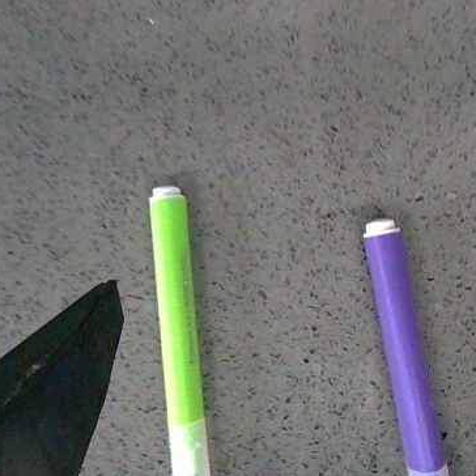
How far in front of the end effector tip, along its axis, is the purple pen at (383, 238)? Measure in cm. Leave out the unit.
=> 9.6
Give the horizontal offset in the image from the fingertips to the purple pen. Measure in cm.
=> right by 3.4
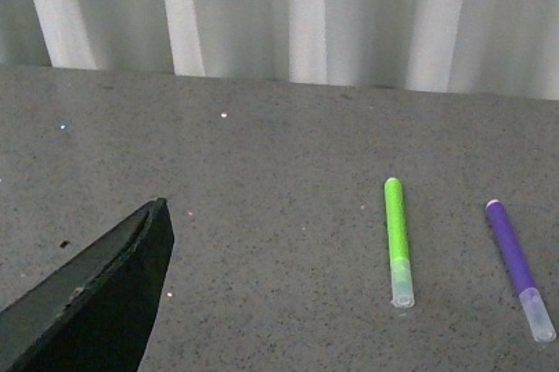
How far in front of the end effector tip, along its axis, is the purple pen? Measure in cm. Leave out the unit.
=> 21.6
Give the horizontal offset in the image from the fingertips to the purple pen. Measure in cm.
=> right by 13.3
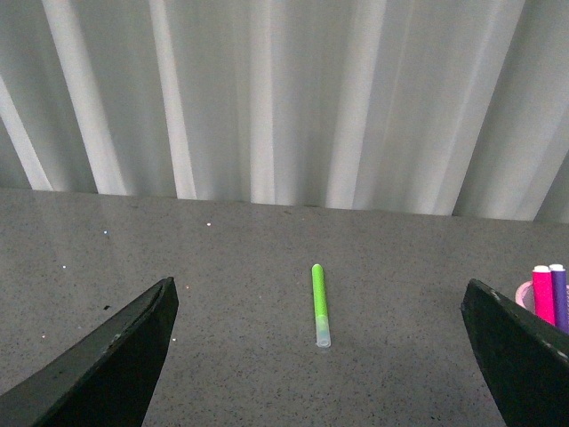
How far in front of the end effector tip, along its axis, is the purple pen? Measure in cm. Leave out the unit.
=> 20.3
Give the horizontal offset in the image from the fingertips to the purple pen. Measure in cm.
=> right by 26.8
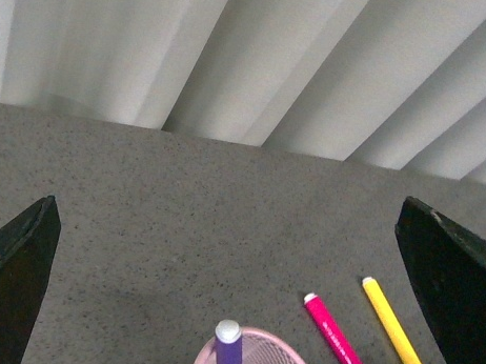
How far in front of the end effector tip, along its axis, is the purple pen at (229, 335)? Measure in cm. Leave out the unit.
=> 6.6
Give the horizontal offset in the image from the fingertips to the purple pen at (229, 335). Measure in cm.
=> right by 1.6
